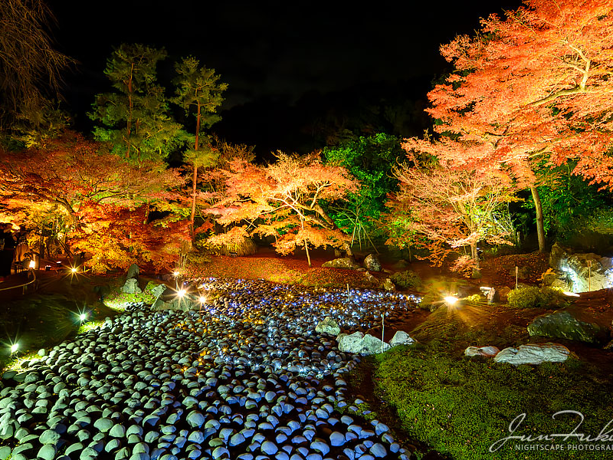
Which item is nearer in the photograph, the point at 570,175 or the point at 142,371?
the point at 142,371

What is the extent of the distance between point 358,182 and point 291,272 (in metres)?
4.52

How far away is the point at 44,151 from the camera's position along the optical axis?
9.40 m

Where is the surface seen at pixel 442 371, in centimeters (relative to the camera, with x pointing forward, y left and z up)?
(397, -170, -177)

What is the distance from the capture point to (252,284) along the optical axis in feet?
35.7

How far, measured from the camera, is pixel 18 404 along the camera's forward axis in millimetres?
3720

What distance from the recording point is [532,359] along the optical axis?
3857 millimetres

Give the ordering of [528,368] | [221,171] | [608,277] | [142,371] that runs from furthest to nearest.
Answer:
[221,171] → [608,277] → [142,371] → [528,368]

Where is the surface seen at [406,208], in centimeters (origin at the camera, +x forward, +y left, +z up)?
(1284, -403, 89)

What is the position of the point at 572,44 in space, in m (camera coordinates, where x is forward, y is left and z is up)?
(5.30, -4.40, 3.07)

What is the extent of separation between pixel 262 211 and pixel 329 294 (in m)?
5.54

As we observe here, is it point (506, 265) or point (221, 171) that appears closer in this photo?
point (506, 265)

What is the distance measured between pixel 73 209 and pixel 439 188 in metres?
11.6

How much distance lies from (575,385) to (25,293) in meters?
9.23

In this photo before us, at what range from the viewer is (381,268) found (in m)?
12.8

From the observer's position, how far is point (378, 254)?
16.1 meters

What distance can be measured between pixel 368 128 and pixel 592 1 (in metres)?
18.4

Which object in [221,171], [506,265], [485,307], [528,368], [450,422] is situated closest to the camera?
[450,422]

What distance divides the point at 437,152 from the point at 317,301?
5.74 meters

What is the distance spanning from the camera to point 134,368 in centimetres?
471

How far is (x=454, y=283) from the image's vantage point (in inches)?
357

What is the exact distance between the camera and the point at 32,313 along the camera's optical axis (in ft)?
19.2

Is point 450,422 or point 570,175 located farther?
point 570,175
